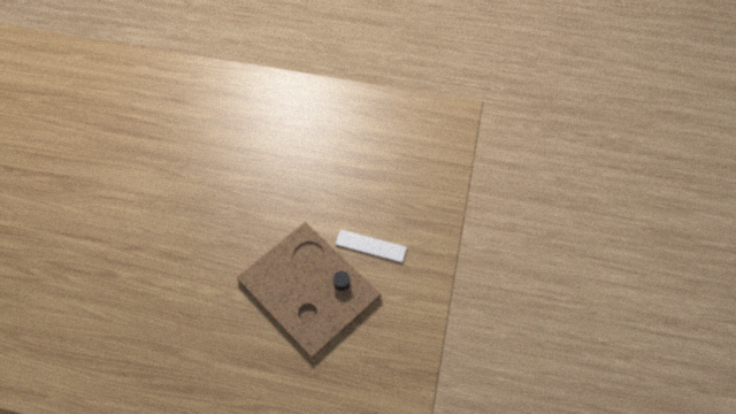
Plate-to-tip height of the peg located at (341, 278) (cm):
1.4
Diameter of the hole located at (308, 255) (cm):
3.9
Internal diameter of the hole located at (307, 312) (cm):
2.3
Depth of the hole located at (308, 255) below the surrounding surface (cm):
0.3
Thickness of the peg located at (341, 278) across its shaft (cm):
2.0
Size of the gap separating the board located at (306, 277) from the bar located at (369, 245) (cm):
0.8
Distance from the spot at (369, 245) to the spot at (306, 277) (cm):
8.8
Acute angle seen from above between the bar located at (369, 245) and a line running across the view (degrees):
17
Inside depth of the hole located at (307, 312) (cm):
0.7
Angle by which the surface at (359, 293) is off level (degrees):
0
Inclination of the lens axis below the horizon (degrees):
60
